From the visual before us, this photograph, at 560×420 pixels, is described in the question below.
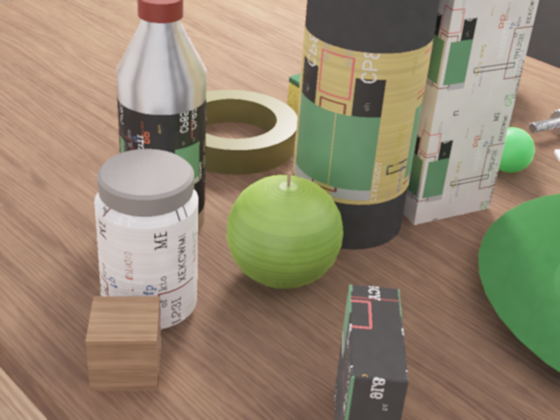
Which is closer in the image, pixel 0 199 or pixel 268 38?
pixel 0 199

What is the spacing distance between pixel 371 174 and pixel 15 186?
0.284 metres

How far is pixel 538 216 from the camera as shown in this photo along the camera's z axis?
65.2 cm

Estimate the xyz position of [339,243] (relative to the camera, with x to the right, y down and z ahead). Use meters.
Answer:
(0.040, 0.022, 0.561)

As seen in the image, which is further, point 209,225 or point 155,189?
point 209,225

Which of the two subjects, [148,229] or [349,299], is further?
[148,229]

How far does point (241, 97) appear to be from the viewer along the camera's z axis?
768mm

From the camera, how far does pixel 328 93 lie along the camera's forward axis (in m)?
0.561

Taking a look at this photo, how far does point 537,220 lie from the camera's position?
2.126 ft

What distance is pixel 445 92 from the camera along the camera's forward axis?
593 mm

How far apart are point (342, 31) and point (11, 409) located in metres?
1.332

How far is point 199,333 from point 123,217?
0.098 metres

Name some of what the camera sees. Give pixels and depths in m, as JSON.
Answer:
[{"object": "ball", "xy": [516, 150], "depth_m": 0.706}, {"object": "block", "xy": [124, 344], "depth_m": 0.471}]

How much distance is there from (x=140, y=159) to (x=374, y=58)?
162 mm

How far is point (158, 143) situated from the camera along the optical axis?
22.45 inches

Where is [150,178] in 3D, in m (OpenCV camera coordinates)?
(-0.076, -0.018, 0.491)

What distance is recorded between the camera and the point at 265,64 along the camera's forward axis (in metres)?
0.892

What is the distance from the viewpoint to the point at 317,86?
56.6cm
